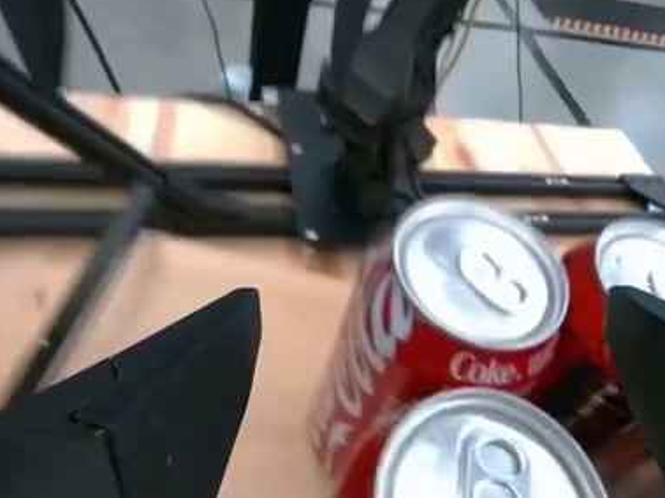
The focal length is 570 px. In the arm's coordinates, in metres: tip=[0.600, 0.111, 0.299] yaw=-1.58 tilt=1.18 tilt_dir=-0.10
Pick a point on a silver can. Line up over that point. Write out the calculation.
Silver can: at (482, 463)
Going straight down, the gripper lands at: (396, 402)
Offset right in the image ≈ 0.020 m
Offset up in the image ≈ -0.013 m
Image right, in the arm's axes = (cos(yaw), sin(yaw)) = (cos(-1.58), sin(-1.58)) = (-0.009, -1.000)
Image up, in the arm's axes = (-sin(yaw), cos(yaw)) = (1.000, -0.009)
Move = offset right · image right + offset up · image up = 0.020 · (-0.009, -1.000) + (-0.013) · (1.000, -0.009) = (-0.013, -0.020) m
Goal = tip + move = (0.600, 0.111) + (-0.013, -0.020) = (0.587, 0.091) m
Length of the move = √((-0.013)² + (-0.020)²) = 0.024 m
Lined up before moving (within 0.02 m)? 0.024 ≥ 0.02, so no
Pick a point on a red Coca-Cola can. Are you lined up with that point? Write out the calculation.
Red Coca-Cola can: at (458, 300)
Going straight down, the gripper lands at: (396, 402)
Offset right in the image ≈ 0.018 m
Offset up in the image ≈ 0.031 m
Image right, in the arm's axes = (cos(yaw), sin(yaw)) = (cos(-1.58), sin(-1.58)) = (-0.009, -1.000)
Image up, in the arm's axes = (-sin(yaw), cos(yaw)) = (1.000, -0.009)
Move = offset right · image right + offset up · image up = 0.018 · (-0.009, -1.000) + 0.031 · (1.000, -0.009) = (0.031, -0.018) m
Goal = tip + move = (0.600, 0.111) + (0.031, -0.018) = (0.631, 0.093) m
Length of the move = √(0.031² + (-0.018)²) = 0.036 m
Lined up (within 0.02 m)? 0.036 ≥ 0.02, so no
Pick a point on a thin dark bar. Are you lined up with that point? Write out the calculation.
Thin dark bar: at (118, 238)
Going straight down, the gripper lands at: (396, 402)
Offset right in the image ≈ -0.106 m
Offset up in the image ≈ 0.104 m
Image right, in the arm's axes = (cos(yaw), sin(yaw)) = (cos(-1.58), sin(-1.58)) = (-0.009, -1.000)
Image up, in the arm's axes = (-sin(yaw), cos(yaw)) = (1.000, -0.009)
Move = offset right · image right + offset up · image up = -0.106 · (-0.009, -1.000) + 0.104 · (1.000, -0.009) = (0.105, 0.105) m
Goal = tip + move = (0.600, 0.111) + (0.105, 0.105) = (0.705, 0.216) m
Length of the move = √(0.105² + 0.105²) = 0.148 m
Lined up (within 0.02 m)? 0.148 ≥ 0.02, so no
